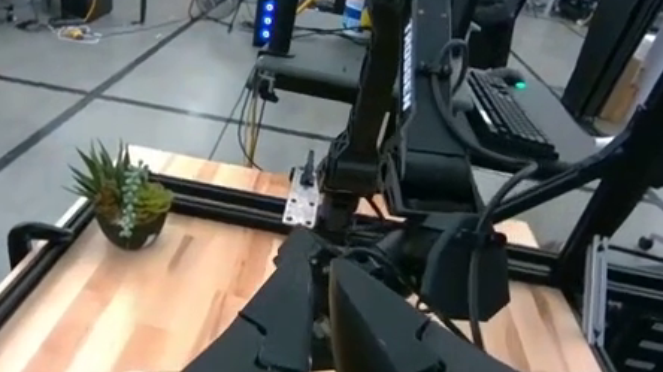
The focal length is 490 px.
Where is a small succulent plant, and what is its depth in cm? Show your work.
Location: (130, 197)
Opposite edges: (94, 206), (141, 163)
Span in the image = √((141 - 94)² + (206 - 163)²) = 64 px
Physical span ≈ 8.5 cm
Depth = focal length · physical span / span in the image = 490 · 8.5 / 64 = 65.1 cm
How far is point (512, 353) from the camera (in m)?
0.62
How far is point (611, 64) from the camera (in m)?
3.57
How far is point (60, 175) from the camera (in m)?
2.30
